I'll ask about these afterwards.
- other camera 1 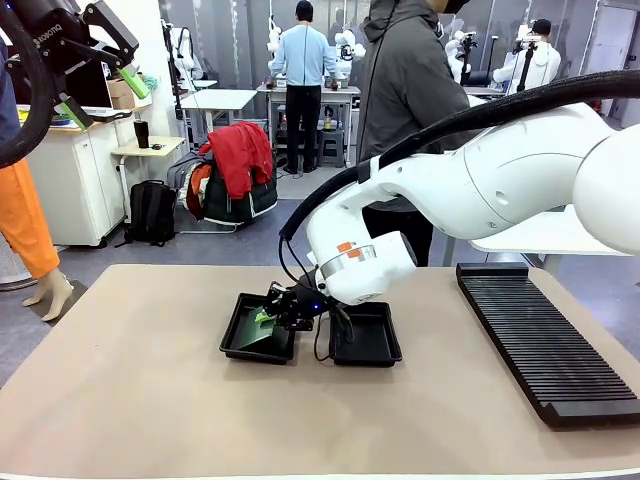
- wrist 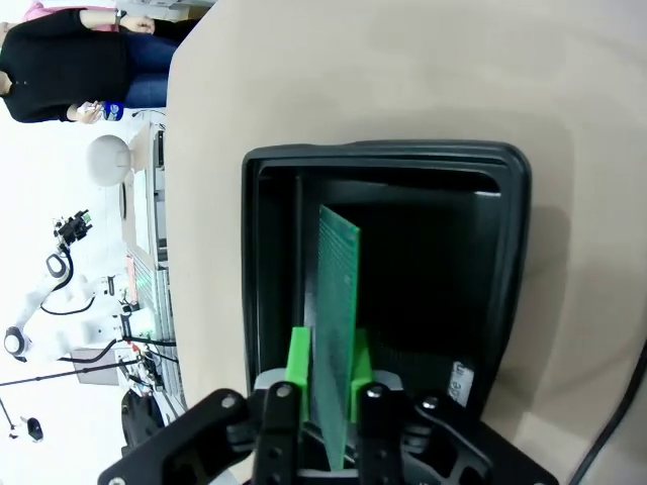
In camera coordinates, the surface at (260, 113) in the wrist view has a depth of 25 centimetres.
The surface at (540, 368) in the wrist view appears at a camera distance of 11 centimetres.
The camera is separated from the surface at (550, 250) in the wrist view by 11 centimetres.
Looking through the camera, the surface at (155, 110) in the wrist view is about 267 centimetres away.
